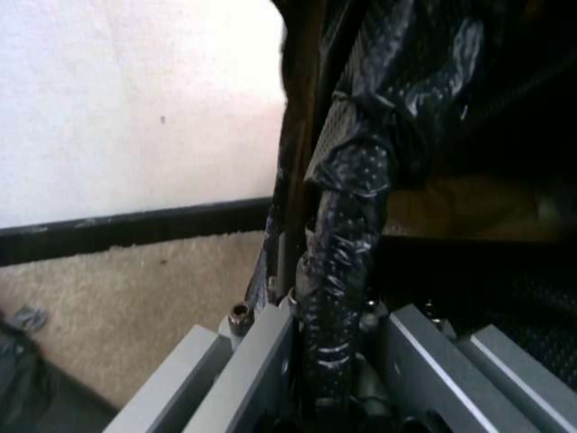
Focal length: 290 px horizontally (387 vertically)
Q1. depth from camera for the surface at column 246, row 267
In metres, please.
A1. 0.462

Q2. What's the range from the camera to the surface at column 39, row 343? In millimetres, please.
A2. 372

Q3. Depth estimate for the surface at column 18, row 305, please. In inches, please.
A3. 15.5

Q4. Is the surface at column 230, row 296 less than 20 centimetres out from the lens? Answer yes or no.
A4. no

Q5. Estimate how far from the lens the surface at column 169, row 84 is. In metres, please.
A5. 0.332

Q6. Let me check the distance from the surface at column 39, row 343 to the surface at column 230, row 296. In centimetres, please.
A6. 24.3

